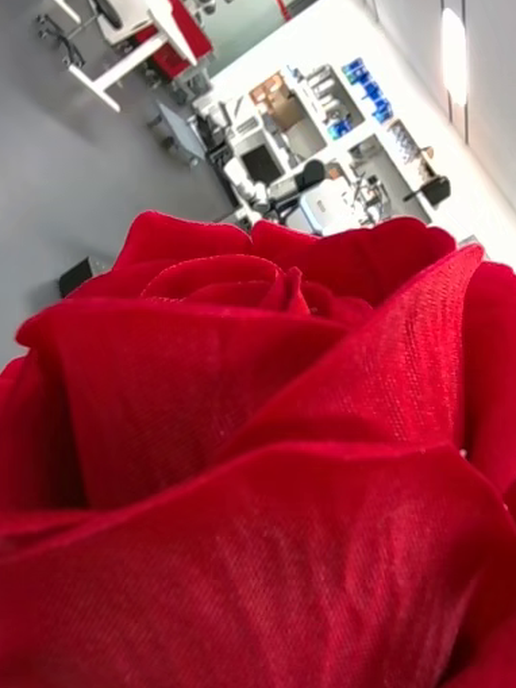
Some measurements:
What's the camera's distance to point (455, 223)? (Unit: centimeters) The z-distance from the camera to point (455, 223) is 554.4 cm.
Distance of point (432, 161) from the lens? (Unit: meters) Along the camera's viewing axis, point (432, 161) is 5.650 m out.
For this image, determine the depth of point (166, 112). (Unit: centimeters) Point (166, 112) sits 533.8 cm from the camera.
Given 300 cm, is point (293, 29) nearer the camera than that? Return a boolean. false
